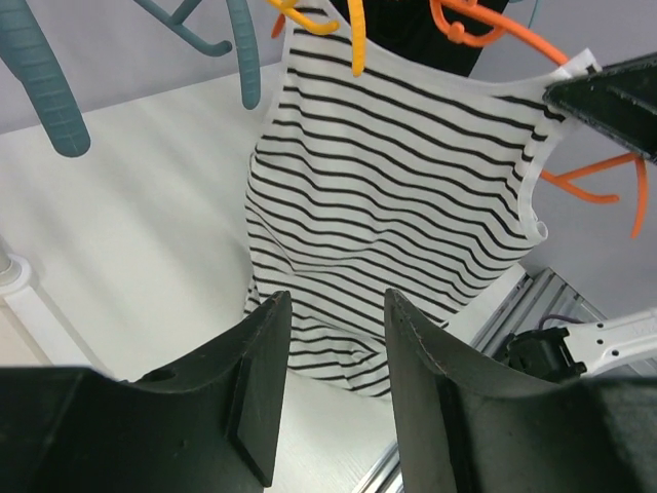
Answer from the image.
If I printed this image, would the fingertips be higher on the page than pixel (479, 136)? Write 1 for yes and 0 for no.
0
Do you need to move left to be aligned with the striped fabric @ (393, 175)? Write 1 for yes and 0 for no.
0
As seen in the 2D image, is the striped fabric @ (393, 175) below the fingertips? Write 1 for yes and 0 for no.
0
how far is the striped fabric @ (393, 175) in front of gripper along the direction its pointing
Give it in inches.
8.6 inches
